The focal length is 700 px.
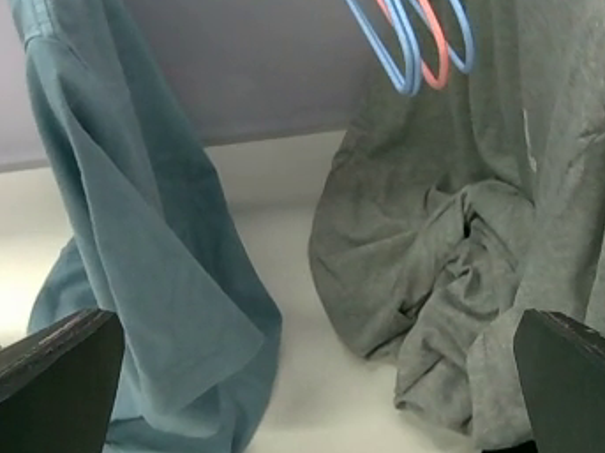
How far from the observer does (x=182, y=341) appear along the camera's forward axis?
377 millimetres

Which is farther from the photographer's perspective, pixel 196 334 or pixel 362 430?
pixel 362 430

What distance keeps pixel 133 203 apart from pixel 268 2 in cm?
43.7

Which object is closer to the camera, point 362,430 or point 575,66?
point 575,66

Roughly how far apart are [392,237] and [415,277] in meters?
0.07

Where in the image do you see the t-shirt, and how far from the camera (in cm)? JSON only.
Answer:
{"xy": [136, 267], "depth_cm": 34.3}

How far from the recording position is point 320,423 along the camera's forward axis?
1.784 ft

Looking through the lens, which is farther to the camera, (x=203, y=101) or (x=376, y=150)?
(x=203, y=101)

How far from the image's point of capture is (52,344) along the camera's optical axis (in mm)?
119

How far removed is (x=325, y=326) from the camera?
0.61m

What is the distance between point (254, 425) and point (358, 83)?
0.40 metres

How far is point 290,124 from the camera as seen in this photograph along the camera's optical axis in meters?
0.82

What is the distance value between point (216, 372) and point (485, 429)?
7.52 inches

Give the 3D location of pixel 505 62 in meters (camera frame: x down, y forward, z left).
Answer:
(-0.113, 0.476, -0.140)

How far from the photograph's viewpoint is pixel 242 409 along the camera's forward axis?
55.6 centimetres

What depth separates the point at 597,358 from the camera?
0.11 m

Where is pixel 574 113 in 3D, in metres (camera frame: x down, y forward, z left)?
(-0.051, 0.312, -0.123)

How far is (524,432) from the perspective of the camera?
45.1 cm
